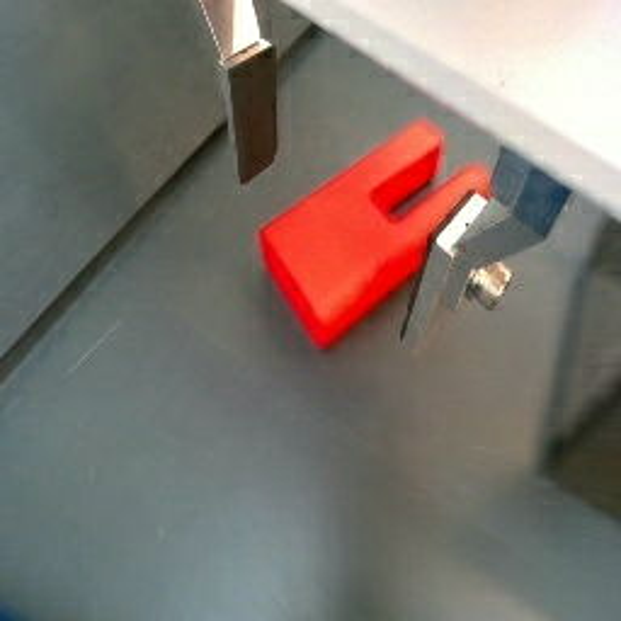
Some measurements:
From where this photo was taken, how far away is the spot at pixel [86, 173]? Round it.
Roughly 19 centimetres

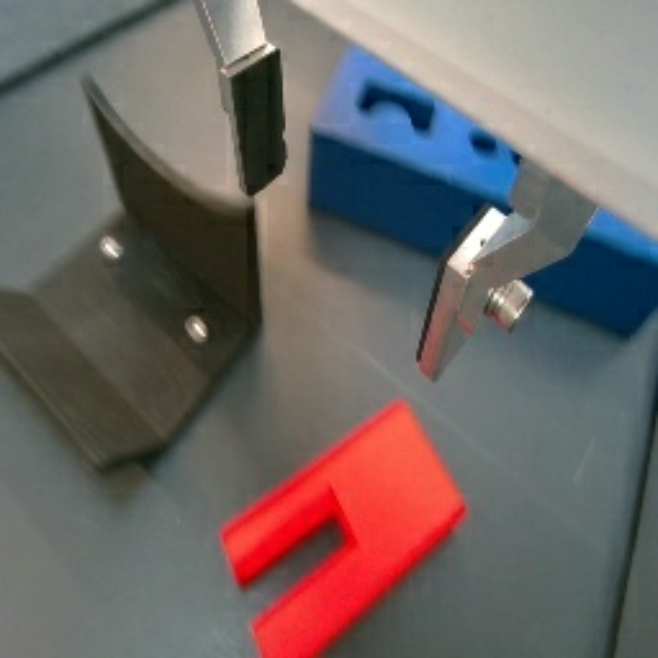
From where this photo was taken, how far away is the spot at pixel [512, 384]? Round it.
Roughly 24 centimetres

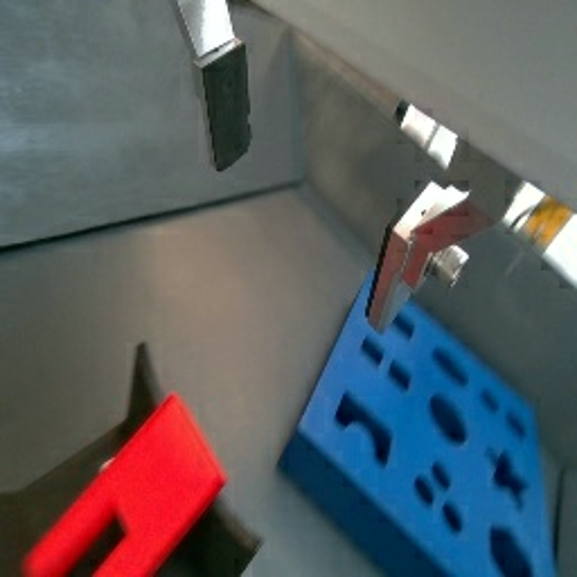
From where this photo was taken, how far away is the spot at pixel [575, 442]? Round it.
Roughly 45 centimetres

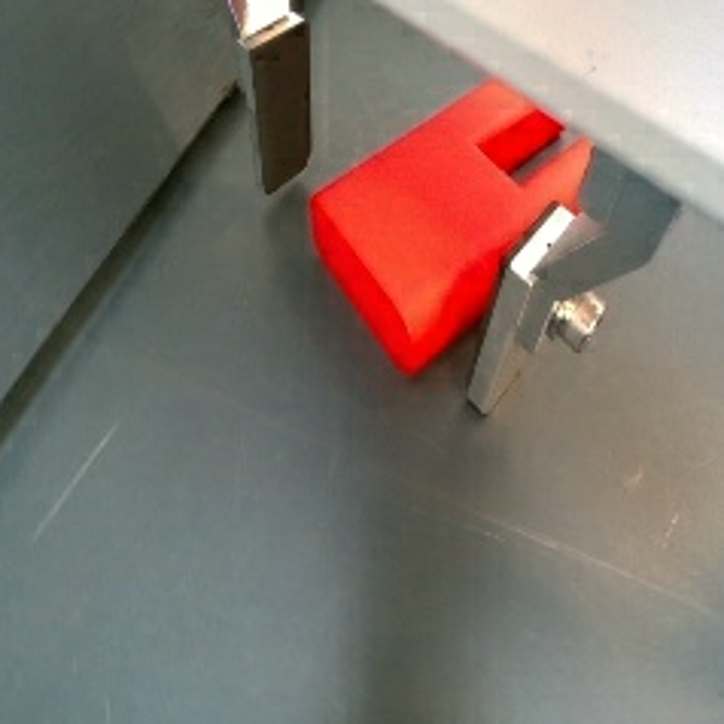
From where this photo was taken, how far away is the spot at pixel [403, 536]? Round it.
Roughly 12 centimetres

